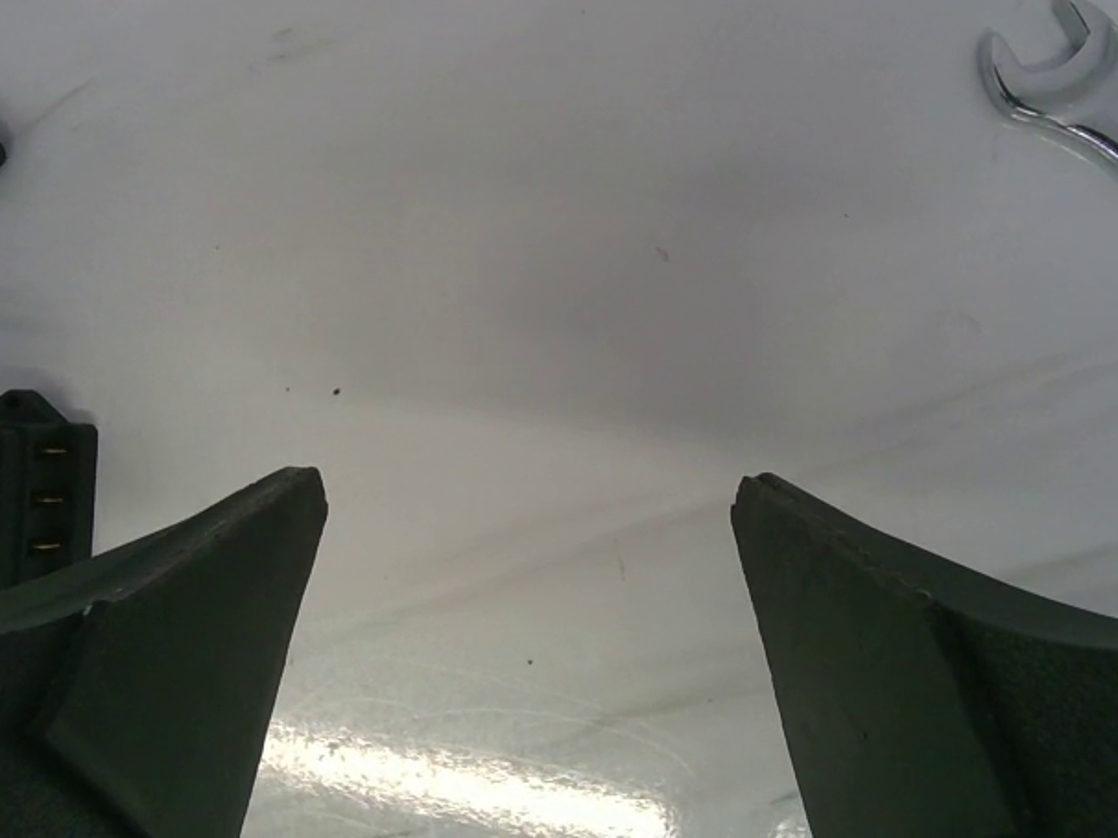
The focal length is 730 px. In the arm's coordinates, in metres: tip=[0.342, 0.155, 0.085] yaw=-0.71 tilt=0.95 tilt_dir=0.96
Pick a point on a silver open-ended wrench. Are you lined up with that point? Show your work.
Silver open-ended wrench: at (1076, 98)
Where the gripper would land, going straight down: (559, 475)
Error right in the image ≈ 0.148 m
Error up in the image ≈ 0.104 m
Image right, in the arm's axes = (cos(yaw), sin(yaw)) = (cos(-0.71), sin(-0.71)) = (0.758, -0.652)
Image up, in the arm's axes = (-sin(yaw), cos(yaw)) = (0.652, 0.758)
Move = error right × image right + error up × image up = 0.148 × (0.758, -0.652) + 0.104 × (0.652, 0.758) = (0.180, -0.018) m
Target = tip + move = (0.342, 0.155) + (0.180, -0.018) = (0.522, 0.137) m
Distance to move = √(0.180² + (-0.018)²) = 0.181 m
Lined up (within 0.02 m)? 0.181 ≥ 0.02, so no
